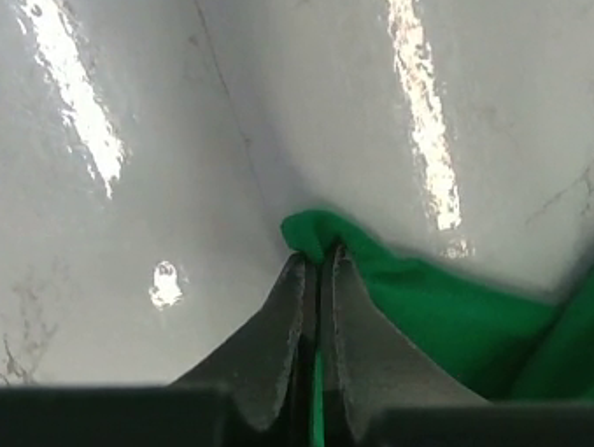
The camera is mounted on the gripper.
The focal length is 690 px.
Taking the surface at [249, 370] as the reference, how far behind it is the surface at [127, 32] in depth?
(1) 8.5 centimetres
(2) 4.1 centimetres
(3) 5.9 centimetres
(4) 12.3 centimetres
(2) 4.1 centimetres
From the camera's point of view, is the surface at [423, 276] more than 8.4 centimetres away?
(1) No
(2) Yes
(2) Yes
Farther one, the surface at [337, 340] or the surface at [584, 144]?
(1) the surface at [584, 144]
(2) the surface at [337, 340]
(1) the surface at [584, 144]
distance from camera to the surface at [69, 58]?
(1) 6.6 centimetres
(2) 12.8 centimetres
(2) 12.8 centimetres
